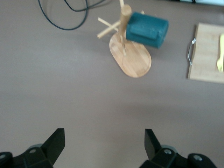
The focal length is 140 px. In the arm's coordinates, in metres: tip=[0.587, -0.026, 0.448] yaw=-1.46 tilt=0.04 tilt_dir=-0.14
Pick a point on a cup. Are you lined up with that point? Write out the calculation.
Cup: pixel (147, 29)
Where the gripper would land: (109, 94)
Offset right in the image ≈ 0.103 m
Offset up in the image ≈ 0.194 m
Image right, in the arm's axes = (cos(yaw), sin(yaw)) = (cos(-1.46), sin(-1.46)) = (0.111, -0.994)
Image up, in the arm's axes = (-sin(yaw), cos(yaw)) = (0.994, 0.111)
Move = offset right * image right + offset up * image up = 0.103 * (0.111, -0.994) + 0.194 * (0.994, 0.111) = (0.204, -0.081) m
New position = tip + move = (0.587, -0.026) + (0.204, -0.081) = (0.791, -0.107) m
Length of the move = sqrt(0.204^2 + (-0.081)^2) = 0.219 m
Lined up (within 0.02 m)? 0.219 >= 0.02, so no
